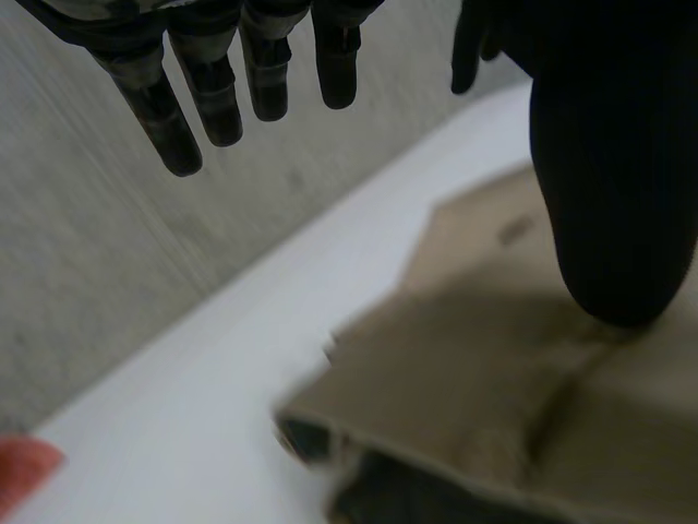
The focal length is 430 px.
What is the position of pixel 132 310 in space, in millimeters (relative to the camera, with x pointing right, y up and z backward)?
(-293, -61, -574)

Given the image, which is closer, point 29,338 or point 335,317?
point 335,317

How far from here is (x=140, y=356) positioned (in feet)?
1.84

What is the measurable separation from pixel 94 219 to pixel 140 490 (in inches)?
15.11

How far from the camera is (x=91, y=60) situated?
53.1 cm

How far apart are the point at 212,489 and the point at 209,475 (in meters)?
0.01

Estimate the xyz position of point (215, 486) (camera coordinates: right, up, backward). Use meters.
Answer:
(-0.078, -0.128, -0.247)

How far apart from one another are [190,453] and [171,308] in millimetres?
349

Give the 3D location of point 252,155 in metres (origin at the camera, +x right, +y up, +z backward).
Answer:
(-0.147, 0.166, -0.645)

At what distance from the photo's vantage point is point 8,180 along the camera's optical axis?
1.630 feet

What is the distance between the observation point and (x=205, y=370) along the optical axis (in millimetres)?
396

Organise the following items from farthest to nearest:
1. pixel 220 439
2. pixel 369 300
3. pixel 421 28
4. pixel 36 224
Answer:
pixel 421 28 → pixel 36 224 → pixel 369 300 → pixel 220 439

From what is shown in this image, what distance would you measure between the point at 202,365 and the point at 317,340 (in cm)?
14.5

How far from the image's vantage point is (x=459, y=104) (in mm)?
853

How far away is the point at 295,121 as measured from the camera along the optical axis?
67.6cm

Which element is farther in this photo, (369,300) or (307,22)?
(307,22)

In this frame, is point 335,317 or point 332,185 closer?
point 335,317

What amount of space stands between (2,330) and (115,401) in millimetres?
179

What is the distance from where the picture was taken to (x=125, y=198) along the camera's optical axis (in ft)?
1.84

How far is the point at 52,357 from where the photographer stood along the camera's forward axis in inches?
20.87

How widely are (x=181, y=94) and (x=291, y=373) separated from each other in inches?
17.99

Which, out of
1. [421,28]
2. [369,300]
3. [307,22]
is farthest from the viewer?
[421,28]

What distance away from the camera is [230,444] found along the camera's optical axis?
0.901 feet
